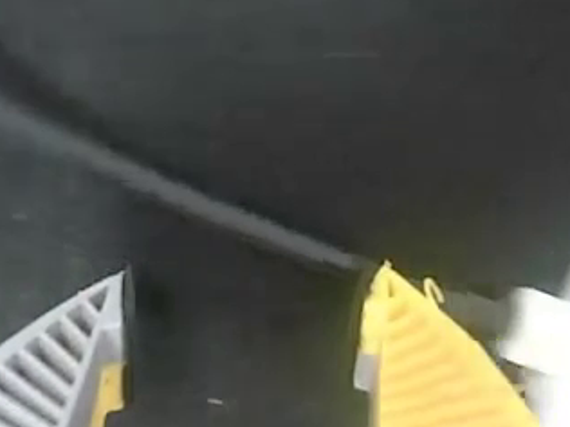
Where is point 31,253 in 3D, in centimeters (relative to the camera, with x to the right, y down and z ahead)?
(-3.7, 0.6, 11.8)

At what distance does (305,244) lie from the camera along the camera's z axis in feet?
0.405

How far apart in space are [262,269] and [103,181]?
0.027 metres

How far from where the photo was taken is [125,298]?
11.8 cm

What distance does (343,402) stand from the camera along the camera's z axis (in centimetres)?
13.4

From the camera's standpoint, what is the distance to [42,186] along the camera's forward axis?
11.5cm

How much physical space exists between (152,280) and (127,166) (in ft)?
0.060

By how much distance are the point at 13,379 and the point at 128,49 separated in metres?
0.046

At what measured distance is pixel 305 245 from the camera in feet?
0.406

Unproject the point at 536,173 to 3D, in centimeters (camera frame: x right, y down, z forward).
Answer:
(3.7, -0.6, 12.5)

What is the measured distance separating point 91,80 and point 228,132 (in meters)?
0.021

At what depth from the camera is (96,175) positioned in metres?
0.116

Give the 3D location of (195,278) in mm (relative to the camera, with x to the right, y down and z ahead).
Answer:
(-13, 10, 123)

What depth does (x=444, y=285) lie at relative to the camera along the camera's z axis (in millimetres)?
129

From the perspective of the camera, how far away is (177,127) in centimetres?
11.5

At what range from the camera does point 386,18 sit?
0.114m

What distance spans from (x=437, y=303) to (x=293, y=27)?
4.8 centimetres
